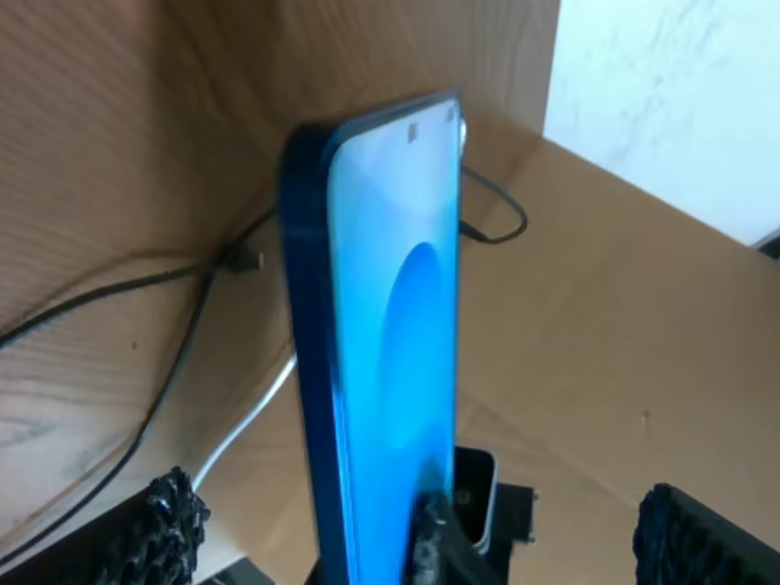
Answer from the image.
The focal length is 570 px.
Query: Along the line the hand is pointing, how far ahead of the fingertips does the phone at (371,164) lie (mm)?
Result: 19mm
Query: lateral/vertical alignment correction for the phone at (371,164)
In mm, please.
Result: 7mm left; 54mm up
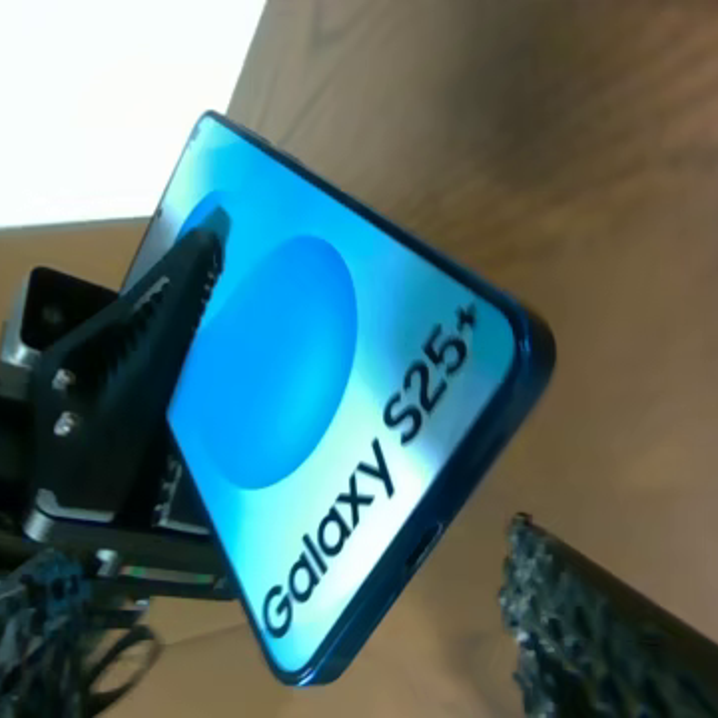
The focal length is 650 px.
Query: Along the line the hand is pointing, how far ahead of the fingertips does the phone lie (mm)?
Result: 29mm
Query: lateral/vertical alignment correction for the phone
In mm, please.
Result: 17mm right; 23mm up
